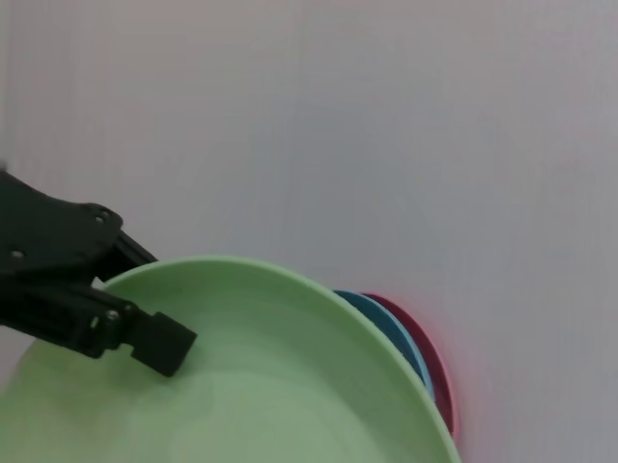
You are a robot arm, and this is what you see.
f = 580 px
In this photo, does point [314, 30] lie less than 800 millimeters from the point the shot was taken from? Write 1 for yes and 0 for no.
1

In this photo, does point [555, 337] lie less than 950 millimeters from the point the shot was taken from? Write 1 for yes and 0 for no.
1

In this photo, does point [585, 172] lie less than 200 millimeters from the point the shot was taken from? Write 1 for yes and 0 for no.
0

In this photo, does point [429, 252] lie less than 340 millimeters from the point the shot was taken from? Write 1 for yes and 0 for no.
0

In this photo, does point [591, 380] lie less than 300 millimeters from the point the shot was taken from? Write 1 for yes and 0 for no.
0

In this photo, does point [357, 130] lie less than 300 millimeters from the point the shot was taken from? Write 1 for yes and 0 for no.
0

